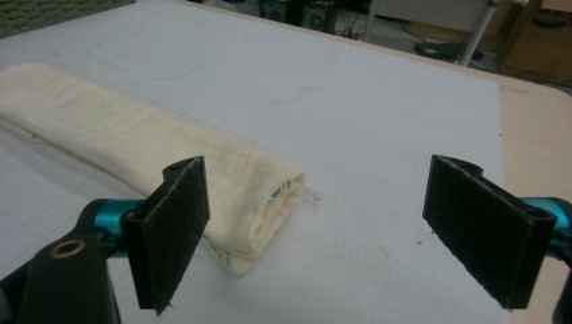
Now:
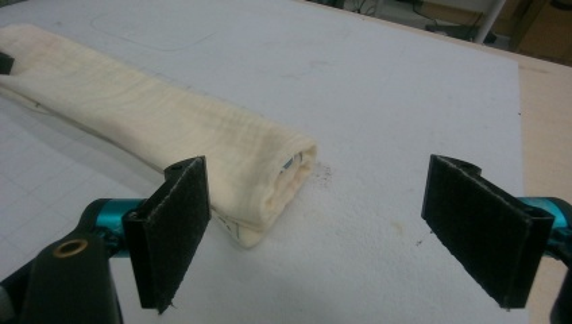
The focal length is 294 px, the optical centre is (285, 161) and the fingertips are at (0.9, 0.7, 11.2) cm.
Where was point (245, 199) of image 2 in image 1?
[236, 228]
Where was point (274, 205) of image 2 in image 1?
[263, 233]
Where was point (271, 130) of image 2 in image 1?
[261, 158]
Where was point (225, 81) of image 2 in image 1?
[218, 108]
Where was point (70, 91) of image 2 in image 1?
[67, 122]
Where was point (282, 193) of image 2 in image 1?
[271, 221]
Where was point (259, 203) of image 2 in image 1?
[249, 231]
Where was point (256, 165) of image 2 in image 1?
[247, 194]
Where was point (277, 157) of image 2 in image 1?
[266, 186]
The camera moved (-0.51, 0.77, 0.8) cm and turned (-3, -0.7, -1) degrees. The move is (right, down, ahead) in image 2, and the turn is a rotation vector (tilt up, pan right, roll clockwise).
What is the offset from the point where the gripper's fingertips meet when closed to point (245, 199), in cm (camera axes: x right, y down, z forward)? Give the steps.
Same point in image 1: (236, 228)
Lens distortion: small
With the camera's turn undone = (236, 228) rotated by (3, 0.7, 1) degrees = (239, 211)
Shift in y = 211 - 199 = 12 px
Pixels from centre = 211 - 161 = 50 px
Depth = (focal length * move down - pixels from centre * move ahead) / shift = (294 * 0.77 - 50 * 0.8) / 12 = (226.38 - 40) / 12 = 186.38 / 12 = 15.5 cm
Right of the camera = (x - centre x) * depth / focal length = (245 - 285) * 15.5 / 294 = -2.1 cm
Down from the camera = (y - centre y) * depth / focal length = (199 - 161) * 15.5 / 294 = 2.0 cm
Offset = (right, down, depth) - fingertips = (-2.1, 2.0, 15.5) - (0.9, 0.7, 11.2) = (-3.0, 1.3, 4.3) cm
If I closed now, would that point be between the fingertips? no
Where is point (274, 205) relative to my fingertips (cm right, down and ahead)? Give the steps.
Same point in image 1: (263, 233)
Lens distortion: small
With the camera's turn undone = (263, 233) rotated by (3, 0.7, 1) degrees = (266, 216)
Shift in y = 216 - 205 = 11 px
Pixels from centre = 216 - 161 = 55 px
Depth = (focal length * move down - pixels from centre * move ahead) / shift = (294 * 0.77 - 55 * 0.8) / 11 = (226.38 - 44) / 11 = 182.38 / 11 = 16.6 cm
Right of the camera = (x - centre x) * depth / focal length = (274 - 285) * 16.6 / 294 = -0.6 cm
Down from the camera = (y - centre y) * depth / focal length = (205 - 161) * 16.6 / 294 = 2.5 cm
Offset = (right, down, depth) - fingertips = (-0.6, 2.5, 16.6) - (0.9, 0.7, 11.2) = (-1.5, 1.8, 5.4) cm
If I closed now, would that point be between the fingertips? no
